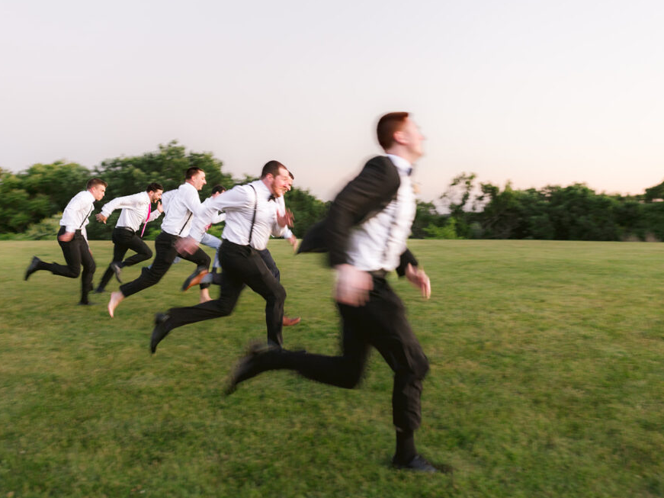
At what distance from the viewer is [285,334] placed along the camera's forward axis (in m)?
6.58

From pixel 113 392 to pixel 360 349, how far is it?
2.38 meters

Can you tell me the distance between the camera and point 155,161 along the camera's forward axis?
147 ft

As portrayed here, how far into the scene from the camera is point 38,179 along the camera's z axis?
1698 inches

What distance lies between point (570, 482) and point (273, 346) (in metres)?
1.93

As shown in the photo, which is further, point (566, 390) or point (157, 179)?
point (157, 179)

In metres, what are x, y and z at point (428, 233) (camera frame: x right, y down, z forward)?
(8.07, -1.28, 47.02)

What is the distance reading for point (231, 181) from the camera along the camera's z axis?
46.7 meters

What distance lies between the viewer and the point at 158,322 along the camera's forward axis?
17.4 feet

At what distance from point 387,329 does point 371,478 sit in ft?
2.91

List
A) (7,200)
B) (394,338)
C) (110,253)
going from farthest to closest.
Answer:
(7,200) > (110,253) > (394,338)

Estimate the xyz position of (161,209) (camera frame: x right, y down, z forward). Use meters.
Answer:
(-2.97, -0.69, 9.61)

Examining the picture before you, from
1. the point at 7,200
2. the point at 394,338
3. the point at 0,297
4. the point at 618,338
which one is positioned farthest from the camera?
the point at 7,200

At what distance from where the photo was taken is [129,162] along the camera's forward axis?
45.2 meters

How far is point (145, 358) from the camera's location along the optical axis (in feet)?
17.9

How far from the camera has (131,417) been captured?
13.1ft

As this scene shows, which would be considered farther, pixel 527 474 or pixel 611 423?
pixel 611 423

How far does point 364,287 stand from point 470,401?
2.09m

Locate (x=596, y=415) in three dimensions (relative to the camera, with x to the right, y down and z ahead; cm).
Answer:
(187, 118, 397)

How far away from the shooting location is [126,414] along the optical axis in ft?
13.3

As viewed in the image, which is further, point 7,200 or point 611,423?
point 7,200

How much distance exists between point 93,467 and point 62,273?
6.00 metres

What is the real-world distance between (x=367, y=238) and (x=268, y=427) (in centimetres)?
167
